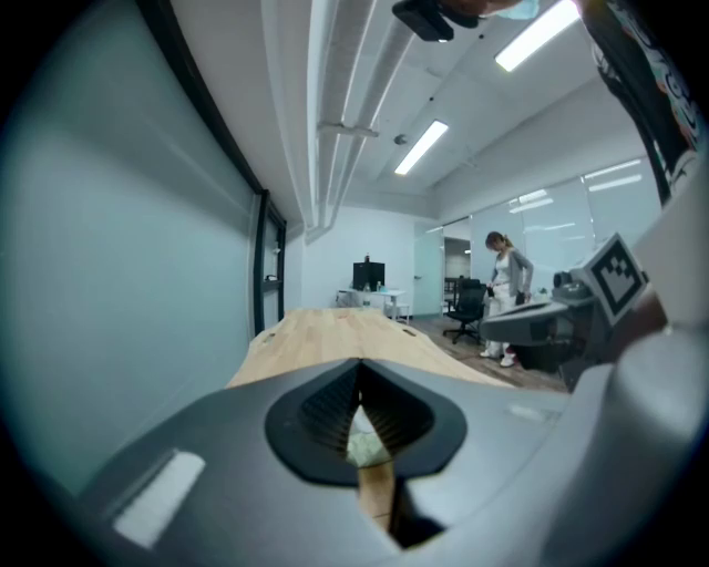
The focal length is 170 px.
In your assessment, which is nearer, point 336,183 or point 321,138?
point 321,138

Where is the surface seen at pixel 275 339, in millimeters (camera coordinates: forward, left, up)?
(662, 362, -271)

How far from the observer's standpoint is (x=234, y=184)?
0.874 m

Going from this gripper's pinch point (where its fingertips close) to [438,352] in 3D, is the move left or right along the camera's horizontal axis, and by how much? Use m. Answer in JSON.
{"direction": "right", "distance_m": 0.299}

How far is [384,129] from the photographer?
2.118 m

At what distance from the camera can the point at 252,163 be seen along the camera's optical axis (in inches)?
35.23

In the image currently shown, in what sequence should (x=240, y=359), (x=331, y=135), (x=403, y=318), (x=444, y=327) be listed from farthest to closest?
(x=403, y=318) > (x=444, y=327) > (x=240, y=359) > (x=331, y=135)

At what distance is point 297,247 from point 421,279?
294.7 cm

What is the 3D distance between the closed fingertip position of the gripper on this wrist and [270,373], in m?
0.455

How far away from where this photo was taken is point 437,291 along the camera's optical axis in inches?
157.93

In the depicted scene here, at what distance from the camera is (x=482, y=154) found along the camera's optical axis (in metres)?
2.385

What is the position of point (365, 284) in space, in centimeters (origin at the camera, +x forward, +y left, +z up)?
(261.6, -11.4, -9.8)

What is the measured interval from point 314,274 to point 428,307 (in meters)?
2.843

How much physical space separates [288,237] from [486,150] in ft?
13.012

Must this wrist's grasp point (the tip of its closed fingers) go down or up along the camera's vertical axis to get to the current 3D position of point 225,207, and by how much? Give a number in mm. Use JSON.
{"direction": "up", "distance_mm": 489}

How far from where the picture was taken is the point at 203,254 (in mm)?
668

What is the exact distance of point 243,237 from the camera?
1124 millimetres

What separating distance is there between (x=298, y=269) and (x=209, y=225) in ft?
5.080

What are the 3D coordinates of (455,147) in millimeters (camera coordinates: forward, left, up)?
(2370, -1830, 2435)

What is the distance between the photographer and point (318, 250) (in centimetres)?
330.2

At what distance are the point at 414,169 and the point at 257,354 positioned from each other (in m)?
4.150

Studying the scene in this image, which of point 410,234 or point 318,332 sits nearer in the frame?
point 318,332

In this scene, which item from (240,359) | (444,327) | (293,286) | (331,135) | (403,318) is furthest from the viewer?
(403,318)

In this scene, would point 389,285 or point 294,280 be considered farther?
point 389,285

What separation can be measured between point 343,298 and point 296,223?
5.297ft

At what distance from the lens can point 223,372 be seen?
781 mm

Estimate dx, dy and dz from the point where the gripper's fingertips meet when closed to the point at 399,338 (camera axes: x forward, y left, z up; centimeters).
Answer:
(62.5, -18.5, -22.8)
